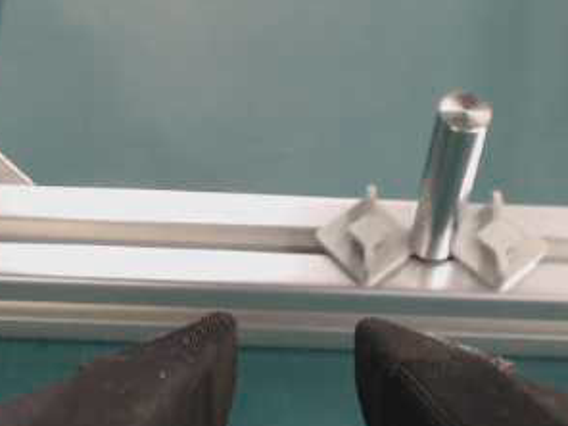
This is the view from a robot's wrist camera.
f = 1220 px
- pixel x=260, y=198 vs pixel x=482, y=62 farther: pixel x=482, y=62
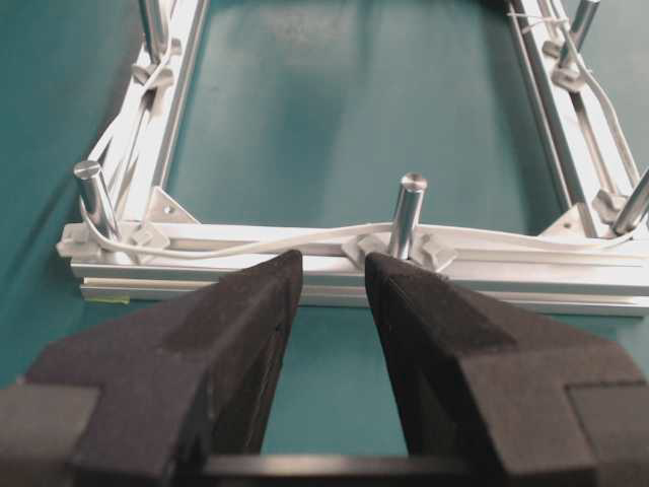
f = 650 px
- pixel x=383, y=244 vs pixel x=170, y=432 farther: pixel x=383, y=244
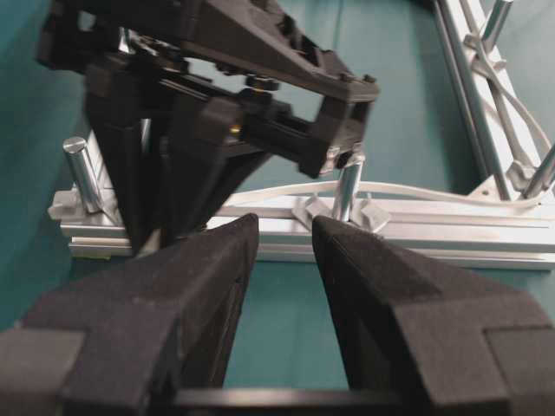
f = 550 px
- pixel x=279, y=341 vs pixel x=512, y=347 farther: pixel x=279, y=341
